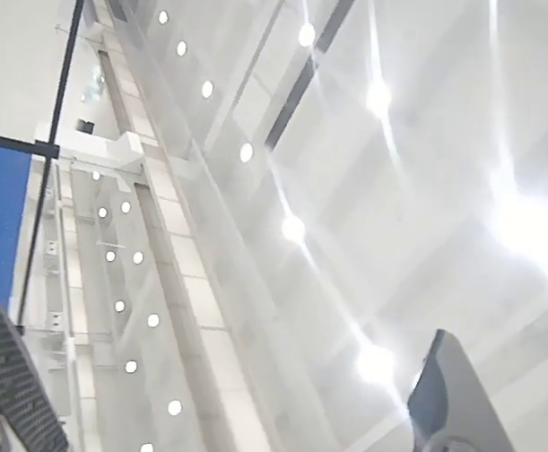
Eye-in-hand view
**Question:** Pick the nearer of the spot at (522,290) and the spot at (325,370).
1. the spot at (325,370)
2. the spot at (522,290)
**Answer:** 2

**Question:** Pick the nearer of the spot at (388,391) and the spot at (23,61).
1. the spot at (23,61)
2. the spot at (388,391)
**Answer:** 1

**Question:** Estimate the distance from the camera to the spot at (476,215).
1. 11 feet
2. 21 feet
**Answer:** 2

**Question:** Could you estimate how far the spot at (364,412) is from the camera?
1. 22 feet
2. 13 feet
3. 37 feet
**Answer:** 1

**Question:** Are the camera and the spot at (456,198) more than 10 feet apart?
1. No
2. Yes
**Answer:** 2

